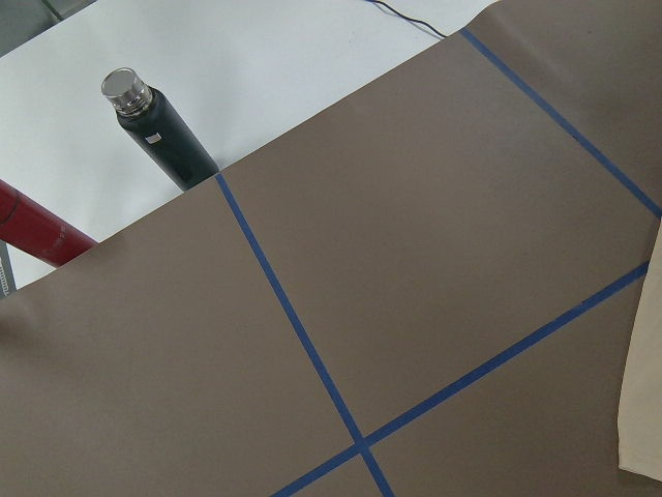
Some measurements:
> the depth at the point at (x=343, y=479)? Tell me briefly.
Somewhere near 47.8 cm.
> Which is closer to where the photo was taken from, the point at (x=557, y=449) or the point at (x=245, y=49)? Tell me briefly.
The point at (x=557, y=449), by the look of it.
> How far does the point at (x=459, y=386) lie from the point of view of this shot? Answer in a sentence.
The point at (x=459, y=386) sits about 49.1 cm away.
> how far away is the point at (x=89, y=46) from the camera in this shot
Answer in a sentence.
The depth is 100.4 cm.
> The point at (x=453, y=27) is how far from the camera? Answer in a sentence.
The depth is 81.9 cm.
